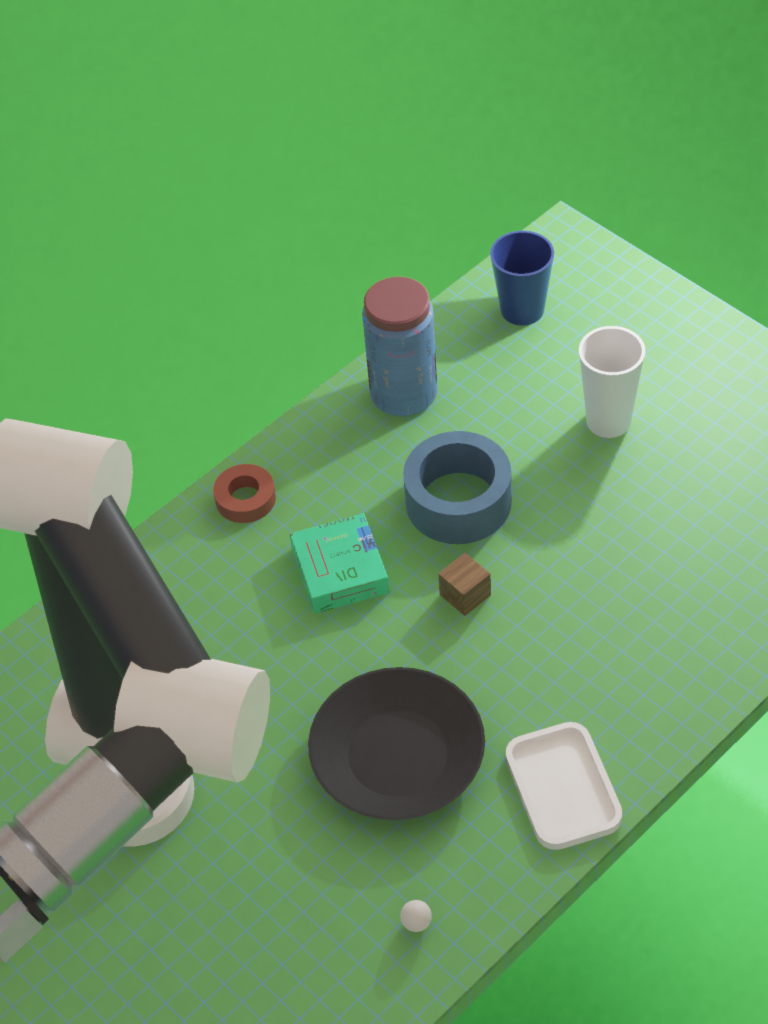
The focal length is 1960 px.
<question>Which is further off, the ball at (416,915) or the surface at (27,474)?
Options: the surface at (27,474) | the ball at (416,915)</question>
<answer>the ball at (416,915)</answer>
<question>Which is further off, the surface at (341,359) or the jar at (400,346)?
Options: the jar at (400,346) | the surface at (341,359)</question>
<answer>the surface at (341,359)</answer>
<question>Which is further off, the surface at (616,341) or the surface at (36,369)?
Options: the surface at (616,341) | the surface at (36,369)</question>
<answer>the surface at (36,369)</answer>
